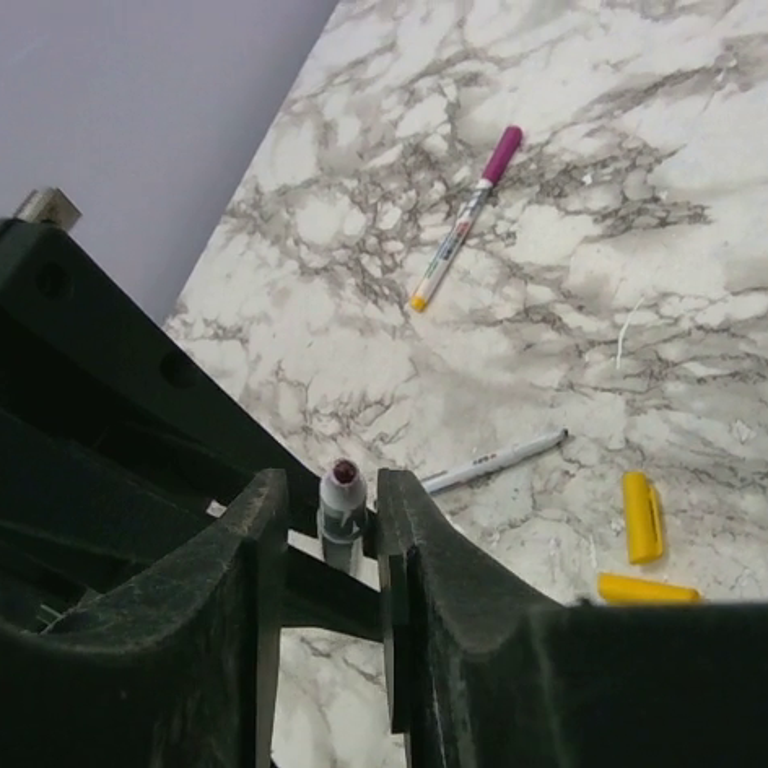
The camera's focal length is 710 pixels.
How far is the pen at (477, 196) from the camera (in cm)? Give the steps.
Physical size ~ 14.1 cm
Edge pixels: (414, 309), (517, 128)
Size in pixels = sqrt((517 - 414)**2 + (309 - 128)**2) = 208 px
Distance = focal length * physical size / size in pixels = 710 * 14.1 / 208 = 48.1 cm
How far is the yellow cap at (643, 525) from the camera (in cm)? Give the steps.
Physical size ~ 4.0 cm
Edge pixels: (638, 473), (647, 562)
Size in pixels = sqrt((647 - 638)**2 + (562 - 473)**2) = 89 px
Distance = focal length * physical size / size in pixels = 710 * 4.0 / 89 = 31.9 cm
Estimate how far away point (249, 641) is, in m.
0.095
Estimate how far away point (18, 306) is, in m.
0.138
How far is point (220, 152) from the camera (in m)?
0.800
